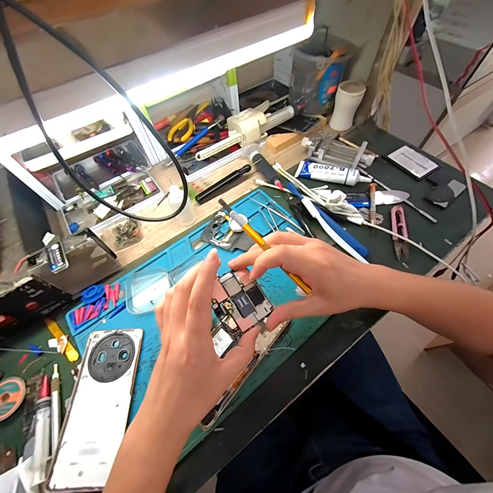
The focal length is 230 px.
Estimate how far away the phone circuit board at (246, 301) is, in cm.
25.5
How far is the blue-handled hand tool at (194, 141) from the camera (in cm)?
49.6
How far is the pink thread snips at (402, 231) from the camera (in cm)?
38.2
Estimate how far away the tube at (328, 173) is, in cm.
44.6
